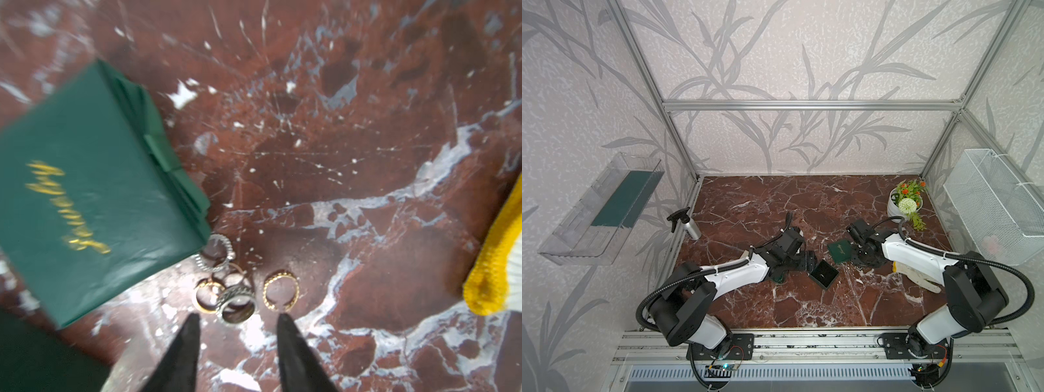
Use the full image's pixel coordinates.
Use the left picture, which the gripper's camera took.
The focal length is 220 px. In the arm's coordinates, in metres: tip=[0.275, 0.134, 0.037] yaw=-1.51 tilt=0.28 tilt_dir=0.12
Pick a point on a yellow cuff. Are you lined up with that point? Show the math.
Yellow cuff: pixel (497, 252)
Where the gripper would land: (239, 284)
Gap right in the image ≈ 0.130 m
Gap up in the image ≈ 0.022 m
Image right, in the arm's axes = (cos(yaw), sin(yaw)) = (cos(-1.51), sin(-1.51)) = (0.061, -0.998)
Image up, in the arm's axes = (-sin(yaw), cos(yaw)) = (0.998, 0.061)
Move = gap right · image right + gap up · image up = 0.130 · (0.061, -0.998) + 0.022 · (0.998, 0.061) = (0.030, -0.128) m
Target = tip + move = (0.275, 0.134) + (0.030, -0.128) = (0.305, 0.006) m
Distance to move = √(0.030² + (-0.128)²) = 0.131 m
Lined up (within 0.02 m)? 0.131 ≥ 0.02, so no
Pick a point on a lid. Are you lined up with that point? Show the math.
Lid: pixel (73, 194)
Where the gripper would land: (239, 284)
Gap right in the image ≈ -0.071 m
Gap up in the image ≈ 0.050 m
Image right, in the arm's axes = (cos(yaw), sin(yaw)) = (cos(-1.51), sin(-1.51)) = (0.061, -0.998)
Image up, in the arm's axes = (-sin(yaw), cos(yaw)) = (0.998, 0.061)
Move = gap right · image right + gap up · image up = -0.071 · (0.061, -0.998) + 0.050 · (0.998, 0.061) = (0.046, 0.074) m
Target = tip + move = (0.275, 0.134) + (0.046, 0.074) = (0.321, 0.208) m
Distance to move = √(0.046² + 0.074²) = 0.087 m
Lined up (within 0.02 m)? 0.087 ≥ 0.02, so no
